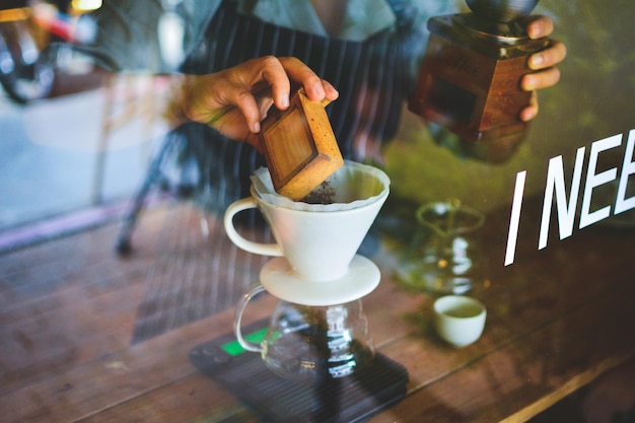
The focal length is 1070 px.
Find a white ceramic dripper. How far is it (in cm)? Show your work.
Pixel: (318, 236)
Edges: (261, 275), (389, 190)
Size in the image = sqrt((389 - 261)^2 + (275 - 190)^2) = 154 px
Physical size: about 13.0 cm
Distance from the camera = focal length * physical size / size in the image = 1070 * 13.0 / 154 = 90.3 cm
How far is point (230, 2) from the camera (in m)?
0.96
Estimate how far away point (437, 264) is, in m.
1.13
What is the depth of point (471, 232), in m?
1.12
